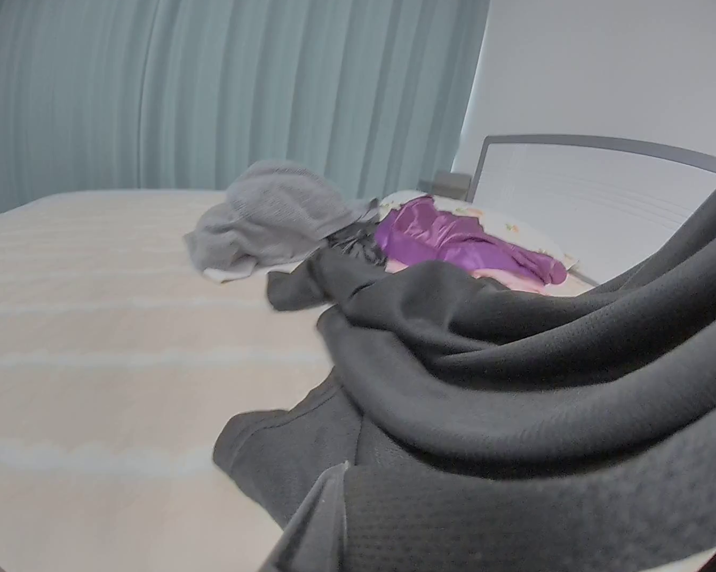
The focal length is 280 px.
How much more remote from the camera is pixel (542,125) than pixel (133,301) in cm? 68.1
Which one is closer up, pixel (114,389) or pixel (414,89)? pixel (114,389)
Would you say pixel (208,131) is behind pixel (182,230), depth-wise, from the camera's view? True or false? True
